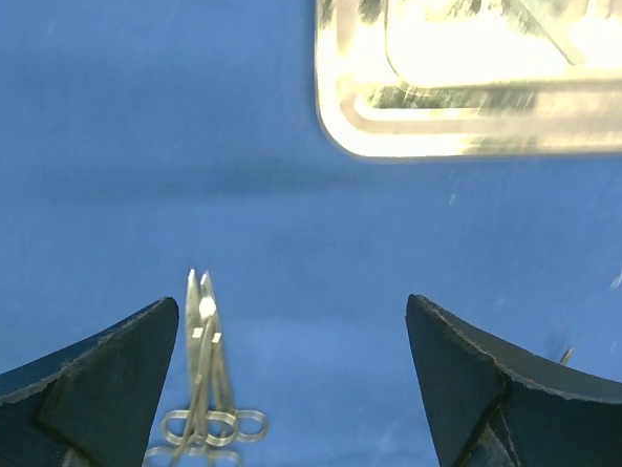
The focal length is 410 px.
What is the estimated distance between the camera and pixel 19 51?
0.660 feet

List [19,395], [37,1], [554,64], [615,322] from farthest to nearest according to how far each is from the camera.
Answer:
[615,322] → [554,64] → [37,1] → [19,395]

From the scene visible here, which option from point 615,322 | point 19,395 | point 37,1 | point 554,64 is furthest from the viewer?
point 615,322

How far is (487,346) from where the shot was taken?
0.308ft

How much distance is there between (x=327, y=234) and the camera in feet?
0.80

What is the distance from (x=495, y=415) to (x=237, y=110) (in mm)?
188

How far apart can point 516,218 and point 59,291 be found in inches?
11.10

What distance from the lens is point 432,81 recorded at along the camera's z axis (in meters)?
0.22

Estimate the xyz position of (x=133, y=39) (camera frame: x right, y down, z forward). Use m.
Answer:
(-0.088, -0.097, 0.203)

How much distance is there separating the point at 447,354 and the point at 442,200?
0.15 m

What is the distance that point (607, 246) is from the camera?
263 millimetres

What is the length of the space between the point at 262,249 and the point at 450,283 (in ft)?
0.40

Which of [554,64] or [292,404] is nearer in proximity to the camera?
[554,64]

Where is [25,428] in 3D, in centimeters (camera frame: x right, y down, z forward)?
(-4.8, 3.3, 6.8)

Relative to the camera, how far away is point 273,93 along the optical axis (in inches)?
8.52

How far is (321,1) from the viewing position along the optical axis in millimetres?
202

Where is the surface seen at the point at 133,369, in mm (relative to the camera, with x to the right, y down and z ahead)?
(-48, 37, 109)

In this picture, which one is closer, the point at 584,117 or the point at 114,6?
the point at 114,6

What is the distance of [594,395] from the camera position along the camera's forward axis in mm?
60

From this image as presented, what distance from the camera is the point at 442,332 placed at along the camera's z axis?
0.359ft

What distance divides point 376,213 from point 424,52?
91mm

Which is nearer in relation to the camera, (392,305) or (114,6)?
(114,6)

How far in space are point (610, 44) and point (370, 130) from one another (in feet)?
0.46
